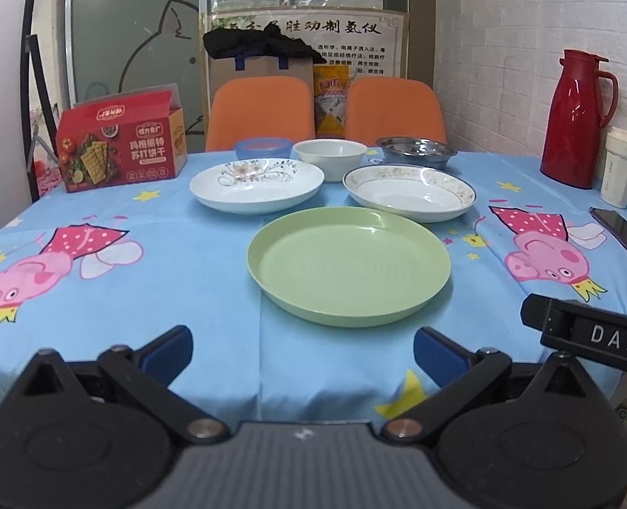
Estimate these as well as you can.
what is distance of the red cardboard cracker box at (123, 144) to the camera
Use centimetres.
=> 48.2
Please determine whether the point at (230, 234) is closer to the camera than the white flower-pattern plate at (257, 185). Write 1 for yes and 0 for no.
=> 1
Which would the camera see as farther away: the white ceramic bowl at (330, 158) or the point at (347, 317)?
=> white ceramic bowl at (330, 158)
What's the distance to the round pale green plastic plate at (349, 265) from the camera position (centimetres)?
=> 30.4
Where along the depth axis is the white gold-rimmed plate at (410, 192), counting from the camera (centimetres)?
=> 45.6
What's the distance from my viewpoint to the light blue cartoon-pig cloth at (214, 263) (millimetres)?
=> 308
